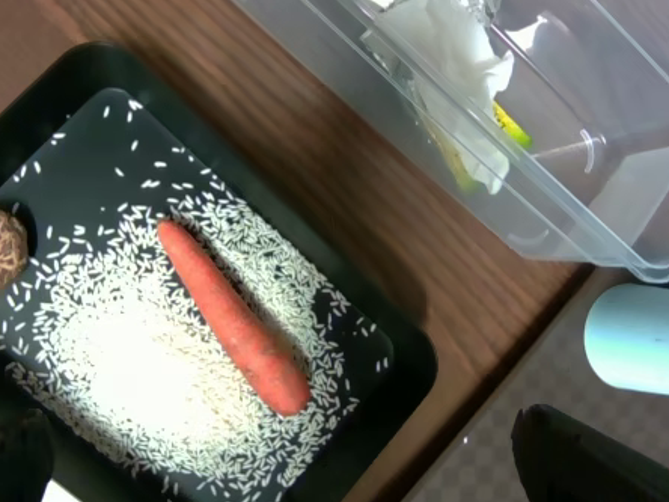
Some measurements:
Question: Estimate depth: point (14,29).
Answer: 26.7 centimetres.

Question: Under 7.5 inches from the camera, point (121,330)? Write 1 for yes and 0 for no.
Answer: 0

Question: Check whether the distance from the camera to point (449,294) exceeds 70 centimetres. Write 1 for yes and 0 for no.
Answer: 0

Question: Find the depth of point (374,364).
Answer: 32.2 centimetres.

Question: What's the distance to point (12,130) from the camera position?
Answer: 24.1 centimetres.

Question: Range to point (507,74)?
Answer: 31.2 centimetres.

